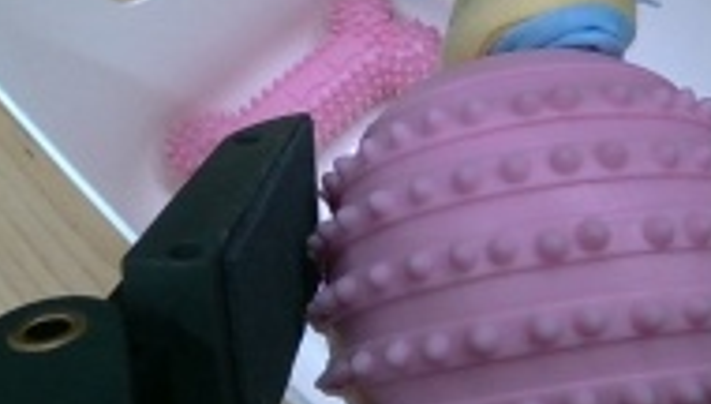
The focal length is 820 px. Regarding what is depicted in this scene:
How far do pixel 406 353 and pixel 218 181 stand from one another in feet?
0.089

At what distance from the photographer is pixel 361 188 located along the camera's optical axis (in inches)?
3.46

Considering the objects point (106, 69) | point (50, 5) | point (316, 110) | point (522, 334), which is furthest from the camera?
point (316, 110)

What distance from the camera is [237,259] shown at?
7.4 centimetres

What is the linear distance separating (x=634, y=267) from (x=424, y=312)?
0.020 metres

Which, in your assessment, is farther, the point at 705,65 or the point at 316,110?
the point at 316,110

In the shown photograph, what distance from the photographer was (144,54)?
0.294m

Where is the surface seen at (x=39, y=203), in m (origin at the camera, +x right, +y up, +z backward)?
(-0.125, 0.000, -0.350)

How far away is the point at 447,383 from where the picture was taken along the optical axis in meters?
0.074

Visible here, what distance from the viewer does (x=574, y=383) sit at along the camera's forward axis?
0.226ft

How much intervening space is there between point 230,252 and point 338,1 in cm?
28.6

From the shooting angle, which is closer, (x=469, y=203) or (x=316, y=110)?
(x=469, y=203)

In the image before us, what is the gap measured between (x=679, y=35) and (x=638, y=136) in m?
0.219

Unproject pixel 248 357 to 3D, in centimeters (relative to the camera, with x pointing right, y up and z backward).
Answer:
(-0.9, -1.4, -7.7)

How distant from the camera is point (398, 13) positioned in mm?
348

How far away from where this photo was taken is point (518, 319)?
0.227 feet

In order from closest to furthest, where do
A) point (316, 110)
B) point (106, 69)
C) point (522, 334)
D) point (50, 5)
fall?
point (522, 334) → point (50, 5) → point (106, 69) → point (316, 110)

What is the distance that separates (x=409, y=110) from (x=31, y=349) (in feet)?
0.132

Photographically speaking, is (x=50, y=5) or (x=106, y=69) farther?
(x=106, y=69)

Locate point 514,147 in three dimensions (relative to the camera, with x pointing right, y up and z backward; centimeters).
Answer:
(1.5, 0.5, -7.6)

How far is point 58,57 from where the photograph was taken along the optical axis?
0.263 meters

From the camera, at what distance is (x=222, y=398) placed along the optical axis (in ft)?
0.244

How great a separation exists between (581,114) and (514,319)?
21 mm
